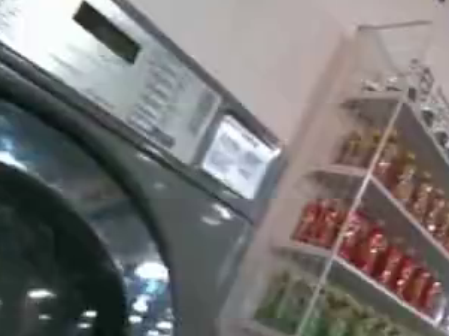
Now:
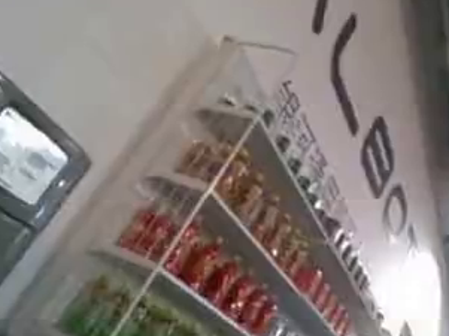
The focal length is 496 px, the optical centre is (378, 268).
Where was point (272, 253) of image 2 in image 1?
[429, 230]
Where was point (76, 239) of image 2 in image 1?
[259, 239]
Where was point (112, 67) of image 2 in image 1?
[268, 77]
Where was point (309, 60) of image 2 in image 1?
[441, 29]
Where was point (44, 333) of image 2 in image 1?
[246, 326]
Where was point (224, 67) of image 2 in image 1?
[363, 55]
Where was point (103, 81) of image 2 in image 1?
[263, 91]
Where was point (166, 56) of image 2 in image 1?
[311, 56]
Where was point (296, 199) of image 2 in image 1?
[446, 172]
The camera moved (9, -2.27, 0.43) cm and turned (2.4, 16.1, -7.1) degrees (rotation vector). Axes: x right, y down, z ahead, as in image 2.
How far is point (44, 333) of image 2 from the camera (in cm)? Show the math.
In image 1: (246, 326)
Lens distortion: too large to triangulate
Depth ≈ 152.3 cm
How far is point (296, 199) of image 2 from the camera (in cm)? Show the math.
In image 1: (446, 172)
Lens distortion: small
With the camera's turn undone = (446, 172) rotated by (-2.4, -16.1, 7.1) degrees = (316, 194)
Parallax in x = 316 - 296 = 20 px
Pixels from centre = 316 - 378 = -62 px
Depth = (focal length * move right - pixels from centre * move ahead) / parallax = (496 * 9 - (-62) * 0.43) / 20 = (4464 - (-26.66)) / 20 = 4490.66 / 20 = 224.5 cm
